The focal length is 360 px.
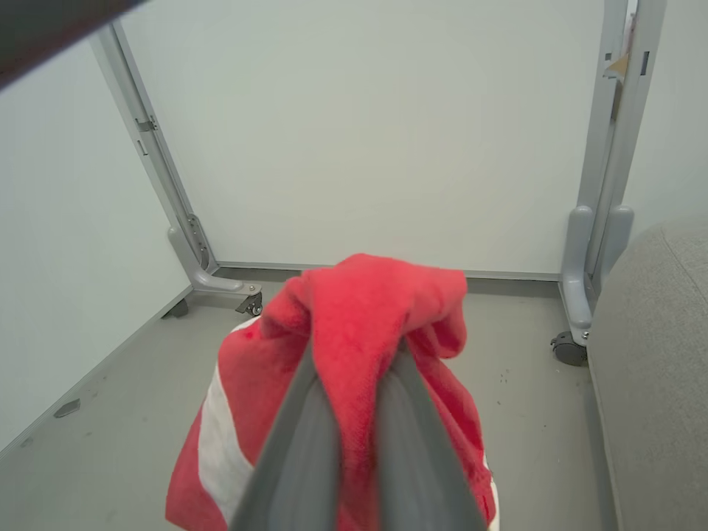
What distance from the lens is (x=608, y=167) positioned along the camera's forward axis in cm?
66.3

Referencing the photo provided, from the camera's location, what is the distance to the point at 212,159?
0.903m

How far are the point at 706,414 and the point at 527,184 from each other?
0.531 metres

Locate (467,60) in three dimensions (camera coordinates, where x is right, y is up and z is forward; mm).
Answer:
(200, 363, 639)

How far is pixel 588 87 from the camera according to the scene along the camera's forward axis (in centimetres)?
60.8

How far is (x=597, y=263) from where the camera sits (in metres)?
0.742

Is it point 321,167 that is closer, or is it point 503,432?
point 503,432

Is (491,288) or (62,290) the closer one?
(62,290)

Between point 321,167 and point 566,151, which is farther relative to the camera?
point 321,167

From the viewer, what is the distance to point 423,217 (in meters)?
0.819

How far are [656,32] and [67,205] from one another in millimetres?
1063

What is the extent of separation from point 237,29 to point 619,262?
0.796 m

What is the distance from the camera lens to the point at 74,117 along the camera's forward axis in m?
0.677

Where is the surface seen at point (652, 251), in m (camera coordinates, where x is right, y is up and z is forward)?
(0.350, 0.017, 0.426)

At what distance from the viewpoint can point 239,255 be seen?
1056mm

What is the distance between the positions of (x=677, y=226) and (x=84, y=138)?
3.244 feet

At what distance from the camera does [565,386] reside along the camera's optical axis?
639 mm

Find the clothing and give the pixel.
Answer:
(382, 296)
